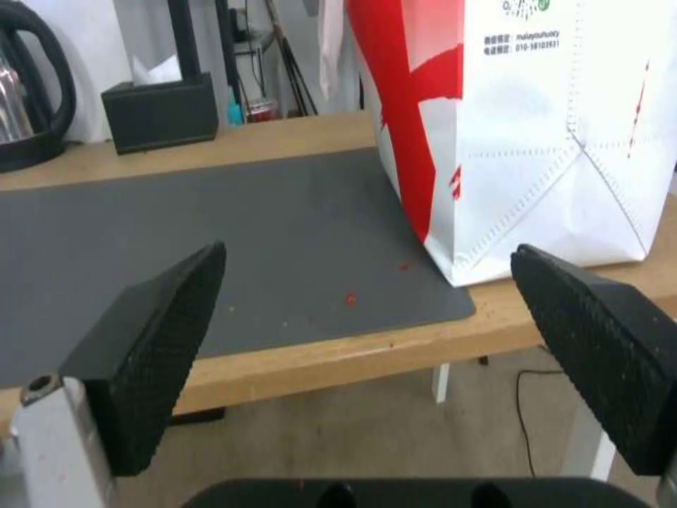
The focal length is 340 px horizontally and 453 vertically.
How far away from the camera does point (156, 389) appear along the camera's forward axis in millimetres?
80

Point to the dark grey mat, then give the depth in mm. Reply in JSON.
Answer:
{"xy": [211, 212], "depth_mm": 476}

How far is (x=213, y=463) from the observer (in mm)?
1072

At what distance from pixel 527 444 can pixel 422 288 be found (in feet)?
3.568

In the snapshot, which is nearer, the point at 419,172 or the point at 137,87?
the point at 419,172

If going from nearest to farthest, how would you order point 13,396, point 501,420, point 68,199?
point 13,396, point 68,199, point 501,420

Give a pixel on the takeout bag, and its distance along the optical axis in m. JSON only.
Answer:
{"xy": [537, 140], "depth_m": 0.280}

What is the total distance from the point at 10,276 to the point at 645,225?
64.6 centimetres

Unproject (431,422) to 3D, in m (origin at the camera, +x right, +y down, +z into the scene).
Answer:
(0.328, 0.446, 1.208)

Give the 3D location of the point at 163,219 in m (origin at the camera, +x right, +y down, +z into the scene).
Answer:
(-0.242, -0.037, 0.467)

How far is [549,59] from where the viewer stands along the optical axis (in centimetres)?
26.2

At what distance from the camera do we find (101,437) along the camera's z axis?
69mm

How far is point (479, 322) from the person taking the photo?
291 millimetres

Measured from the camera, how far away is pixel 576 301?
3.60 inches

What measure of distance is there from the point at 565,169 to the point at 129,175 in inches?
25.89

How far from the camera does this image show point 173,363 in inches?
3.42

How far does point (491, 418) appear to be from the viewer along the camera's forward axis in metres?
1.224

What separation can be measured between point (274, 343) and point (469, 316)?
0.553ft

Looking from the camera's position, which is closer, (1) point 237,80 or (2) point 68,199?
(2) point 68,199
